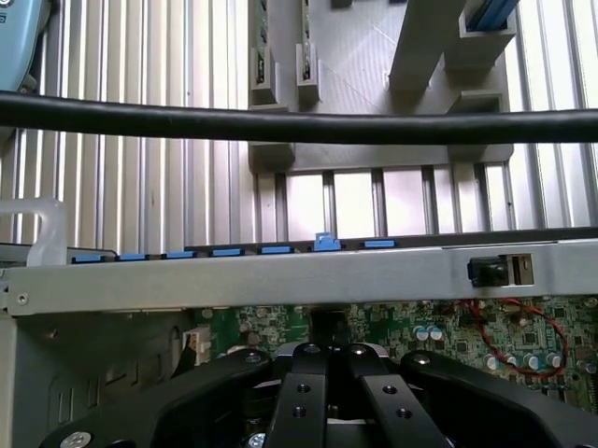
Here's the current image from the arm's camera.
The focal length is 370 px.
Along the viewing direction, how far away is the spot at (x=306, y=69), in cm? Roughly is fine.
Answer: approx. 29 centimeters
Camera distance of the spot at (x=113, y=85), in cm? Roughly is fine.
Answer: approx. 33 centimeters
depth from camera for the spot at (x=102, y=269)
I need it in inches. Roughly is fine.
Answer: approx. 5 inches
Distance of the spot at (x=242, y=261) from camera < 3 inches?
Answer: no
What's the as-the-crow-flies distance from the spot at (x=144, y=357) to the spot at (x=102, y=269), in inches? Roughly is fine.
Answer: approx. 5 inches
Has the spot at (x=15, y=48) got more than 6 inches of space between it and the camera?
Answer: yes
